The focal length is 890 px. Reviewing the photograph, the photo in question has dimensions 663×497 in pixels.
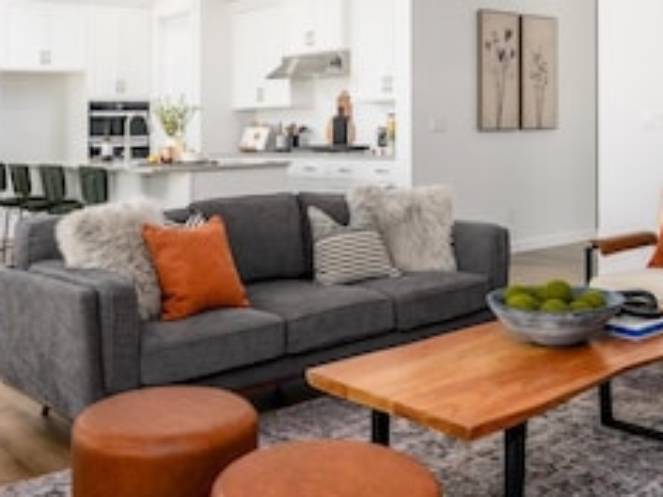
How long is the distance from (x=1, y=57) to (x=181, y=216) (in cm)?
554

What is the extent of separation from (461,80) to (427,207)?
2.90 metres

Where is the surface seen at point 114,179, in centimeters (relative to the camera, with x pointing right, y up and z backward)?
(-171, 56, -689)

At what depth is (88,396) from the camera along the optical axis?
3.12 meters

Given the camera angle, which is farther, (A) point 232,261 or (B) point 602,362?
(A) point 232,261

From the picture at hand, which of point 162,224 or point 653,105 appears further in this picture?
point 653,105

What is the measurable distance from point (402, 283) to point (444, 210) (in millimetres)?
530

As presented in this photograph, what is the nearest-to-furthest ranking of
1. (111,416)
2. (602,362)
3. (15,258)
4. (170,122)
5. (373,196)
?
(111,416)
(602,362)
(15,258)
(373,196)
(170,122)

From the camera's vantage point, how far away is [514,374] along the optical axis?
2.62m

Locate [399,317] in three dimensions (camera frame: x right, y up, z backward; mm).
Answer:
(290, -286, -3973)

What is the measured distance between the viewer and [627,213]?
218 inches

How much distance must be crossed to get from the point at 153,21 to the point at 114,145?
1463 mm

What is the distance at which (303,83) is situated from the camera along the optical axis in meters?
8.59

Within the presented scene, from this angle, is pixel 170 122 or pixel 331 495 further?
pixel 170 122

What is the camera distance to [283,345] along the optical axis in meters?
3.56

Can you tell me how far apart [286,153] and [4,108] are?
323 centimetres

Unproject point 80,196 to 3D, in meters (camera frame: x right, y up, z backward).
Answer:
(-2.09, 0.45, -7.28)

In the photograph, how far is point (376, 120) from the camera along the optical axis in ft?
26.2

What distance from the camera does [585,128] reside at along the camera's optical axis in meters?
8.34

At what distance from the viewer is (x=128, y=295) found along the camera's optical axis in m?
3.14

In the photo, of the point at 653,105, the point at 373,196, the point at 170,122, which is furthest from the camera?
the point at 170,122

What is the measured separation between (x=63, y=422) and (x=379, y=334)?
1.35 m

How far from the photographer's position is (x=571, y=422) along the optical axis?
3635 millimetres
